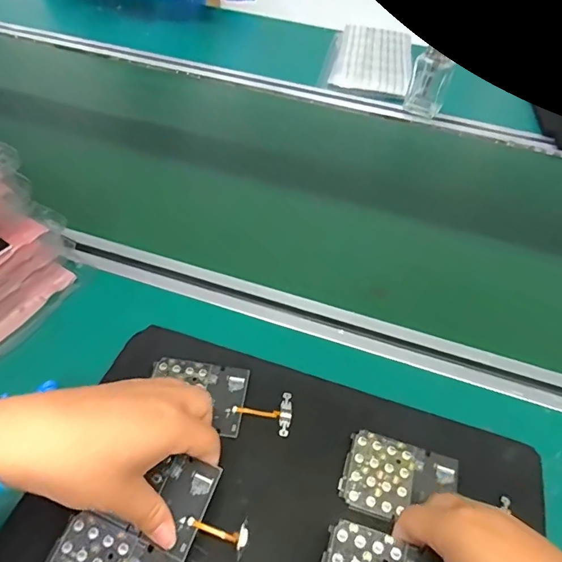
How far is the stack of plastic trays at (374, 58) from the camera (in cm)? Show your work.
Opposite edges: (332, 53), (412, 70)
Real size ≈ 15.4 cm
Size in pixels = √((412 − 332)² + (70 − 53)²) = 82 px
Focal length ≈ 440 px
Distance = focal length × real size ÷ size in pixels = 440 × 15.4 ÷ 82 = 82.6 cm
